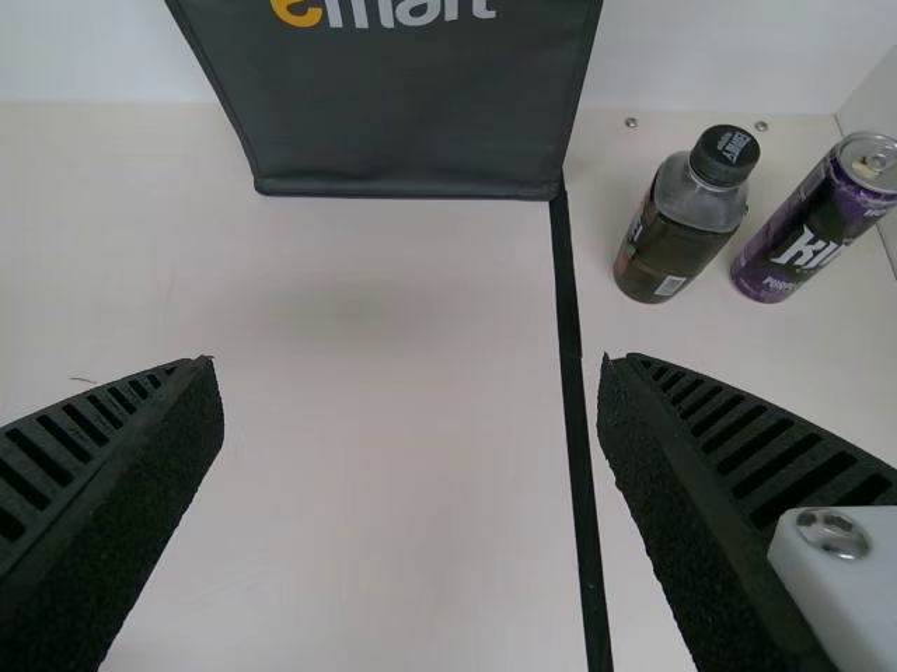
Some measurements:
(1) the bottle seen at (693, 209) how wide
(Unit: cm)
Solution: 6.7 cm
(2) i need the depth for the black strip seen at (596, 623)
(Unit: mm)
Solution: 386 mm
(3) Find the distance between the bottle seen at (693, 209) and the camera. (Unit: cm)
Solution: 38.2 cm
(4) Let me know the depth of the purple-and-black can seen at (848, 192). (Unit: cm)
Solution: 36.8 cm
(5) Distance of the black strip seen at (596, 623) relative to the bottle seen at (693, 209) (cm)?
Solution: 29.9 cm
